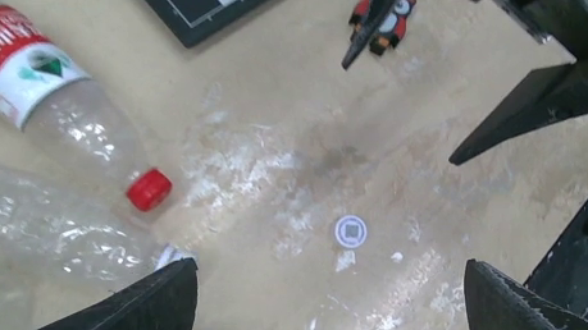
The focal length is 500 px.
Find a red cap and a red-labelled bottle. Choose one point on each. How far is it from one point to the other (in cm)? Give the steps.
Red cap: pixel (150, 188), depth ≈ 37.3 cm
Red-labelled bottle: pixel (24, 78), depth ≈ 35.2 cm
Difference across the image ≈ 11.3 cm
Depth difference = 37.3 − 35.2 = 2.1 cm
Straight-line distance = √(difference across the image² + depth difference²) = √(11.3² + 2.1²) = 11.5 cm
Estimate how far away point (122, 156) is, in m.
0.373
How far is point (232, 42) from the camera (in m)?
0.460
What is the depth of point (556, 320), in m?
0.094
